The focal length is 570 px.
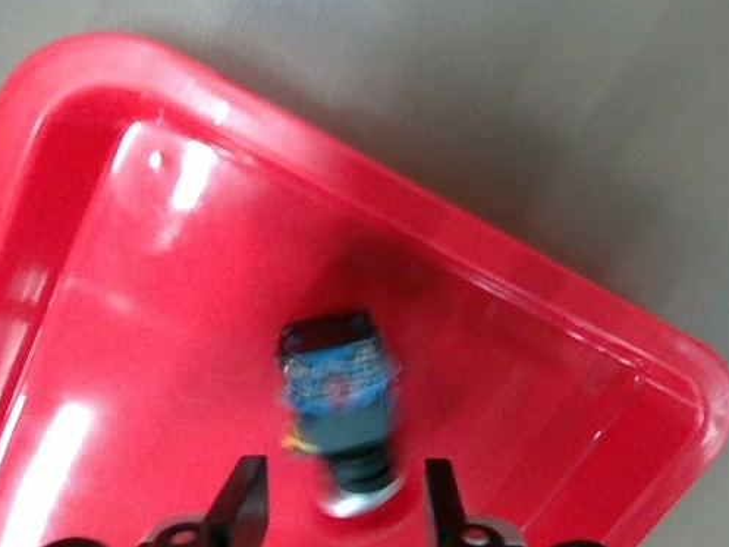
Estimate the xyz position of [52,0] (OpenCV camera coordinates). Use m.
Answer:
(-0.094, -0.082, 0.171)

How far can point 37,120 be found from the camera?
0.513 feet

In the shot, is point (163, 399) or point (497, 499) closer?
point (163, 399)

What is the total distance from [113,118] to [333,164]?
0.073m

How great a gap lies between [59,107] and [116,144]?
0.028 metres

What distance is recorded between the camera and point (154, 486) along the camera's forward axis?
0.766 ft

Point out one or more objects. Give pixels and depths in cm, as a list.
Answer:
- red button (339, 408): 19.0 cm

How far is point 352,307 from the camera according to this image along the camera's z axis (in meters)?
0.209

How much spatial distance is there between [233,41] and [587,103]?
117mm

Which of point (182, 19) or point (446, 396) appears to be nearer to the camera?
point (182, 19)

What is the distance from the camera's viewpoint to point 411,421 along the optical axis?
0.747 ft

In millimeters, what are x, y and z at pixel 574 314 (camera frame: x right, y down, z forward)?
(68, 13, 183)

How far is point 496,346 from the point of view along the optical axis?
0.217m

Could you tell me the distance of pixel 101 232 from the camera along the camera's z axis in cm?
19.5

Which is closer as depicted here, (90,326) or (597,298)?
(597,298)

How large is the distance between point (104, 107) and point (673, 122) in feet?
0.608

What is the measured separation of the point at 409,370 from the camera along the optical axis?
0.219 m

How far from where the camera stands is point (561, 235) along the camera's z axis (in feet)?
0.672
